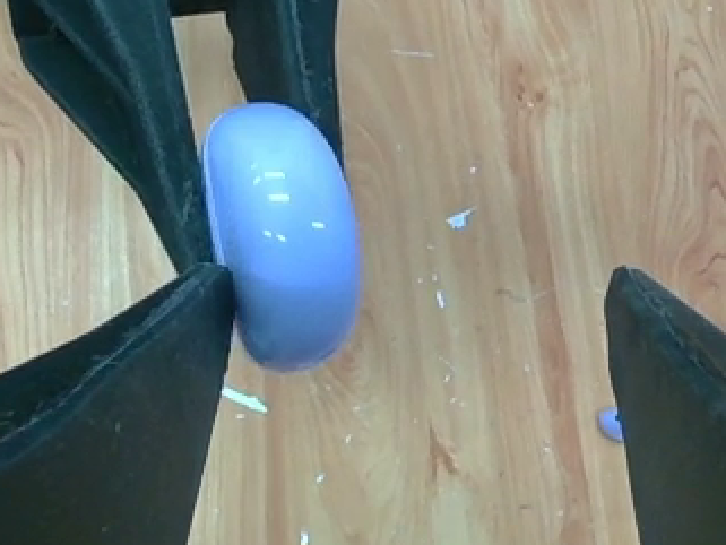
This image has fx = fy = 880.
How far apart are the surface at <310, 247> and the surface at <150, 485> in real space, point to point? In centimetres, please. Approximately 4.5 cm.
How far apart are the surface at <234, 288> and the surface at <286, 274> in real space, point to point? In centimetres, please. Approximately 1.2 cm.
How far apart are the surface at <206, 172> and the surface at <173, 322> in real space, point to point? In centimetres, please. Approximately 4.3 cm.
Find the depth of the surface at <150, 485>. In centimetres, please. It's 11.4 cm away.
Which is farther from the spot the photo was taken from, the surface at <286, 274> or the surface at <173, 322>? The surface at <286, 274> is the more distant one.
